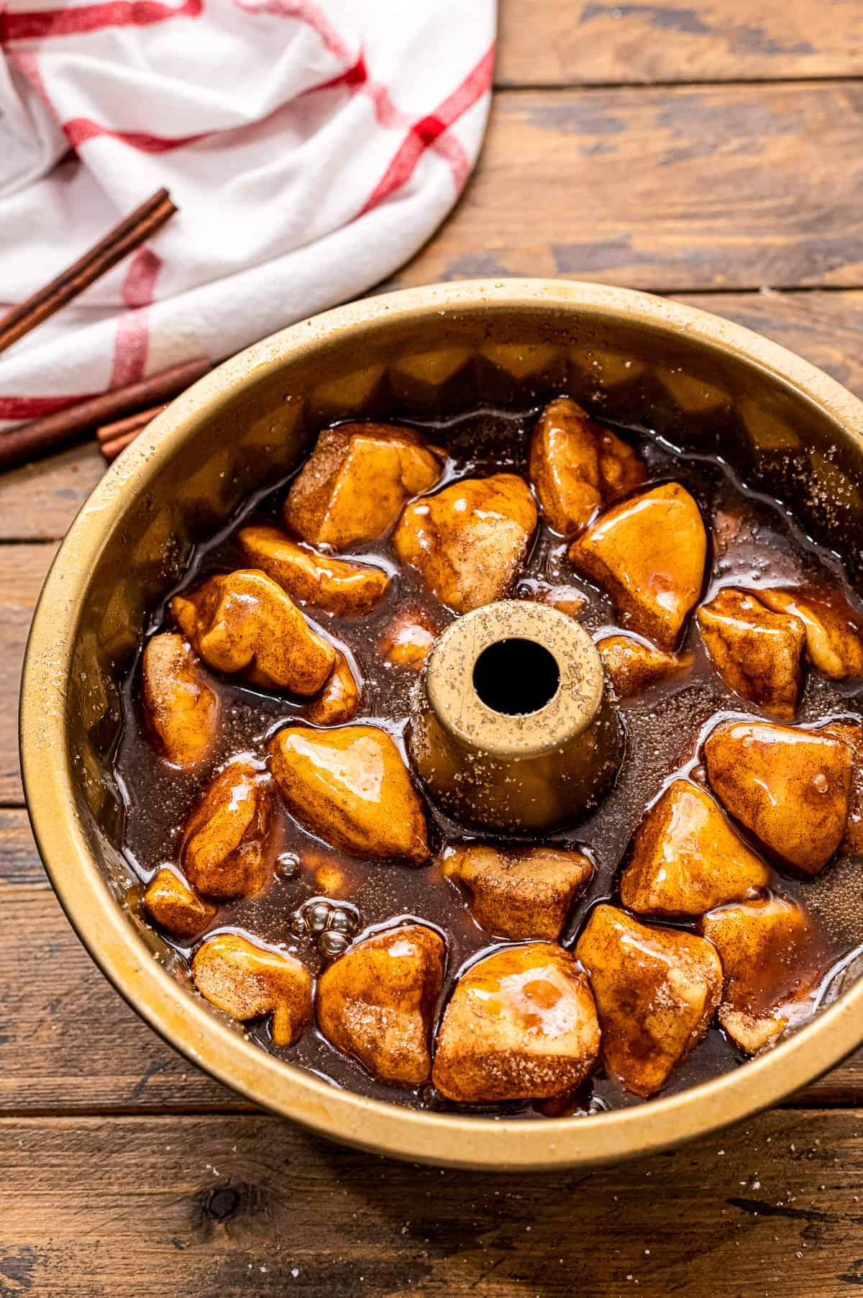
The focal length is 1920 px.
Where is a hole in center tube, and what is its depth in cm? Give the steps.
Location: (516, 676)
Endpoints: (474, 678), (559, 675)
Span in pixels = sqrt((559 - 474)^2 + (678 - 675)^2) = 85 px
Physical span ≈ 2.5 cm
Depth = focal length * physical span / span in pixels = 1920 * 2.5 / 85 = 56.5 cm
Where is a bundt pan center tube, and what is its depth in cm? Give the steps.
Location: (516, 719)
Endpoints: (513, 600), (521, 831)
Span in pixels = sqrt((521 - 513)^2 + (831 - 600)^2) = 231 px
Physical span ≈ 6.6 cm
Depth = focal length * physical span / span in pixels = 1920 * 6.6 / 231 = 54.9 cm
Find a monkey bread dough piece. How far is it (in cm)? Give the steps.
Location: (648, 994)
Endpoints: (623, 910), (664, 1081)
Span in pixels = sqrt((664 - 623)^2 + (1081 - 910)^2) = 176 px
Physical span ≈ 4.9 cm
Depth = focal length * physical span / span in pixels = 1920 * 4.9 / 176 = 53.5 cm
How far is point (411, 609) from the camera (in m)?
0.595
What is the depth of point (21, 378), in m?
0.717
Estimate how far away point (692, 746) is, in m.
0.572
